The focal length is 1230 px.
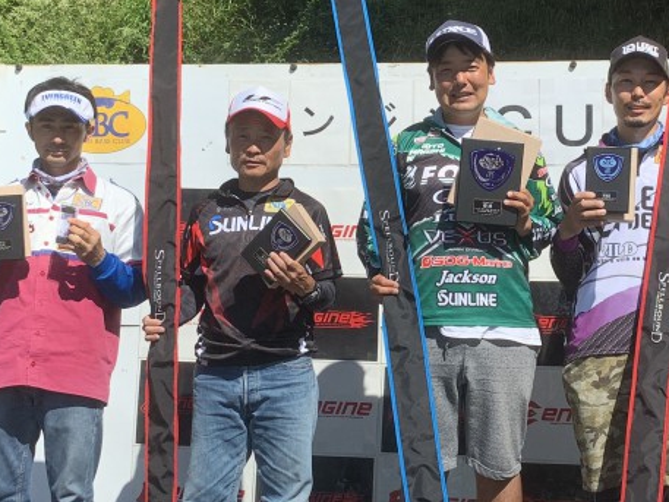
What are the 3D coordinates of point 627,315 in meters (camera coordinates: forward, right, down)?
(3.62, 0.87, 0.19)

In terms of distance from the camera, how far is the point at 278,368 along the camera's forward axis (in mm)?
3845

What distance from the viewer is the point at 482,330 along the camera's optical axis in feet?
12.0

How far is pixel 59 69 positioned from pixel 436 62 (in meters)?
1.63

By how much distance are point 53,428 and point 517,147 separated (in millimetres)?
1648

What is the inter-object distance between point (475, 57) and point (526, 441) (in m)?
1.45

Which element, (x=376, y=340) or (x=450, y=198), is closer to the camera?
(x=450, y=198)

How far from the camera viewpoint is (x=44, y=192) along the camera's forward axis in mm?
4002

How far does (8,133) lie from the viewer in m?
4.84

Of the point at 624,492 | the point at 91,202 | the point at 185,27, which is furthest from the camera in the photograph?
the point at 185,27

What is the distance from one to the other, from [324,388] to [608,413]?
132 centimetres

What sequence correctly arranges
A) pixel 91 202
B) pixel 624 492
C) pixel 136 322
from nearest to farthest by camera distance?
pixel 624 492 < pixel 91 202 < pixel 136 322

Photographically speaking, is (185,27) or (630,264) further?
(185,27)

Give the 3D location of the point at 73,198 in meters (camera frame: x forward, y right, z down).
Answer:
(3.99, -0.83, -0.17)

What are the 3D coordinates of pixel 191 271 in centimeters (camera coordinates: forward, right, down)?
(400, -46, 6)

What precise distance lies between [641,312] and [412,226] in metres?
0.78

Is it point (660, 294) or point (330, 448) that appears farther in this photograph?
point (330, 448)

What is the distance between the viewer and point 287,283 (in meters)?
3.71

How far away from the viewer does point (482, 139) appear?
3.55 metres

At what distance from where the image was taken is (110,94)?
478 centimetres

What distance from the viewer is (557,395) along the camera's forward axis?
443cm

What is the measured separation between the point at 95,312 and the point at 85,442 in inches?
15.8

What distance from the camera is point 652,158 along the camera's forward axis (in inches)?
147
